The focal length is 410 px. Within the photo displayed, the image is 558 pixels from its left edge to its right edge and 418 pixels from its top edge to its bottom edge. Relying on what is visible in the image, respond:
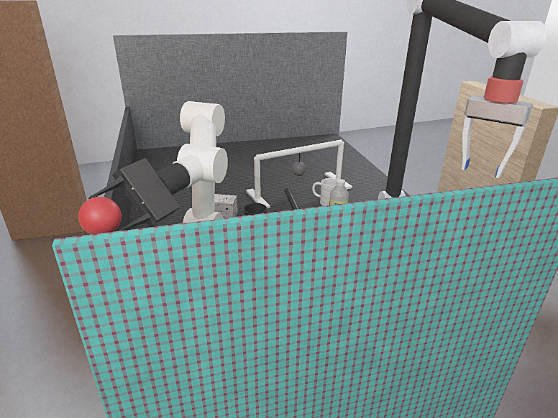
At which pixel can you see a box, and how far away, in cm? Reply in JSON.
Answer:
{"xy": [226, 205], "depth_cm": 140.4}

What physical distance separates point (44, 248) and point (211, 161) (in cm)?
210.1

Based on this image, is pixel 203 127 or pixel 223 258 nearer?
pixel 223 258

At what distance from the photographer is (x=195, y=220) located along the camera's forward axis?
114.7 centimetres

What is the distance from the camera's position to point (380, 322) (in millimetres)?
936

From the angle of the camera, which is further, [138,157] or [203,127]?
[138,157]

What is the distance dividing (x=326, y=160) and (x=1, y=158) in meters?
1.866

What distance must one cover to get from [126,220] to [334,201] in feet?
2.281

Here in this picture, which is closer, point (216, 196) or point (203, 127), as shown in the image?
point (203, 127)

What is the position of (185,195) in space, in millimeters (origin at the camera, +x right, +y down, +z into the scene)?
(-367, -52, 1596)

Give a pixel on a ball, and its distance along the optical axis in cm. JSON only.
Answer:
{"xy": [298, 169], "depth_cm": 156.6}

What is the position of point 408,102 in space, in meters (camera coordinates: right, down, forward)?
(0.378, -0.311, 1.182)

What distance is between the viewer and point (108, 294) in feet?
2.339

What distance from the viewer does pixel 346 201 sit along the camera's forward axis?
1.381 meters

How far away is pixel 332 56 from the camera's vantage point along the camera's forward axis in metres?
2.053

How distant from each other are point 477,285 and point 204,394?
679mm

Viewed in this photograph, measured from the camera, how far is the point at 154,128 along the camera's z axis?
78.70 inches

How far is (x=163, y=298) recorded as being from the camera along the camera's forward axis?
0.747 metres

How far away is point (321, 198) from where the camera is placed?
153.3 centimetres
